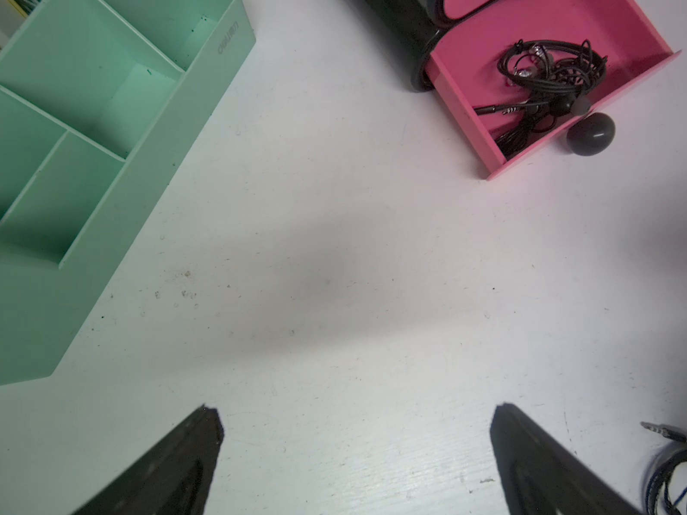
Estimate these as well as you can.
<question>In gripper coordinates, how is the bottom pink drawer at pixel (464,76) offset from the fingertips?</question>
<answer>Right 9.7 centimeters, then up 10.5 centimeters, then forward 23.8 centimeters.</answer>
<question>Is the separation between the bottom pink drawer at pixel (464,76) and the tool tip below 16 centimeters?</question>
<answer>No.</answer>
